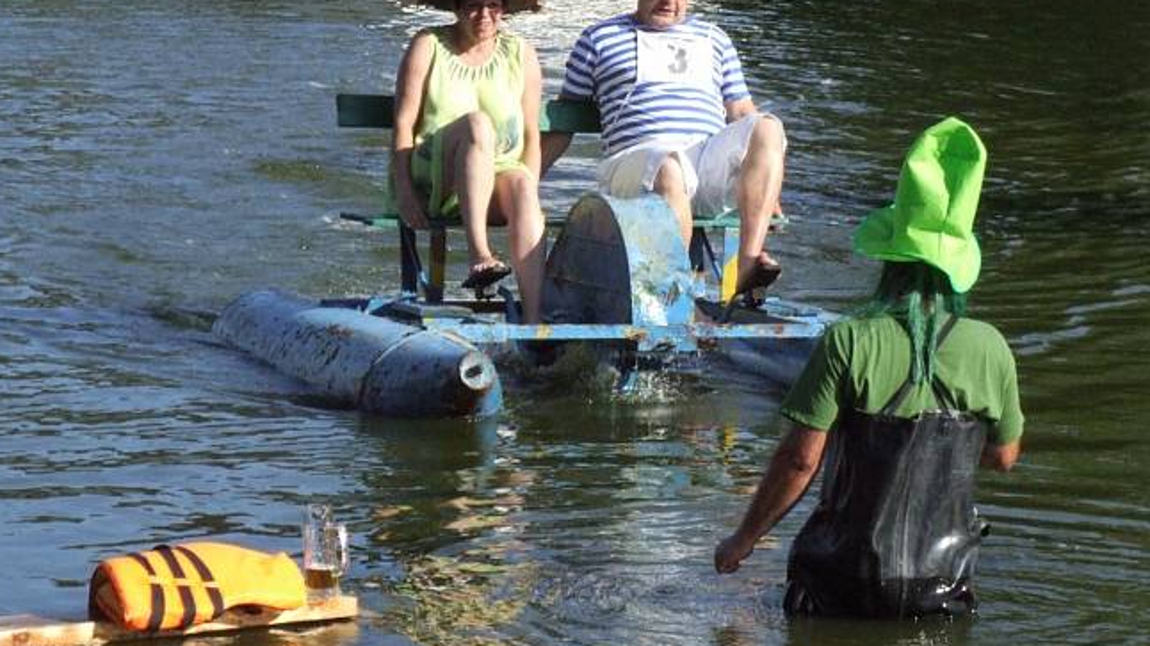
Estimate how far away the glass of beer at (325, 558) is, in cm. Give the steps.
Edges: (325, 505), (323, 600)
Physical size ~ 24.4 cm
Size in the image = sqrt((325 - 323)**2 + (600 - 505)**2) = 95 px
Focal length ~ 4890 px
Depth = focal length * physical size / size in the image = 4890 * 24.4 / 95 = 1256.0 cm
